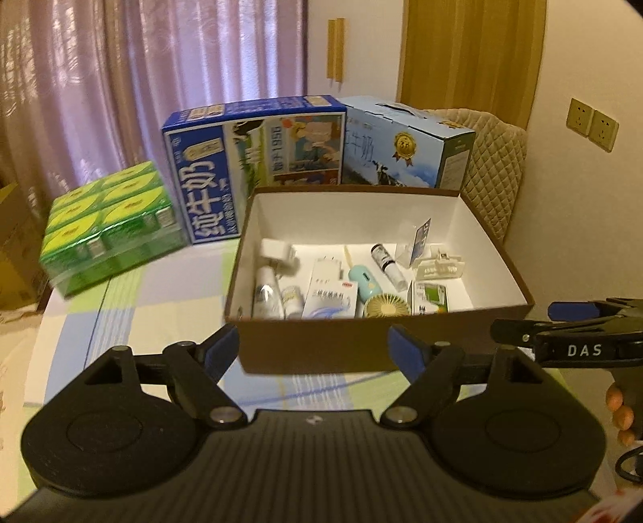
The depth of the blue-and-white medicine carton located at column 332, row 300 is 35.3 centimetres.
Measured from the camera, the dark blue milk carton located at column 257, row 169 is 41.9 centimetres away.
Relative to the camera, the light blue milk carton located at column 402, row 149 sits at a depth of 43.6 centimetres.
In camera coordinates, the brown box located at column 362, row 346 has a depth of 27.8 centimetres.
Of the white tube located at column 265, row 298 and point column 190, row 75, nearest the camera position is the white tube located at column 265, row 298.
Of point column 377, row 3 and the checked pastel tablecloth located at column 133, row 306, nearest the camera position is the checked pastel tablecloth located at column 133, row 306.
The shrink-wrapped green pack located at column 111, row 225 sits 37.0 centimetres from the camera.
The white plug adapter located at column 326, row 270 has a depth from the camera of 40.9 centimetres.
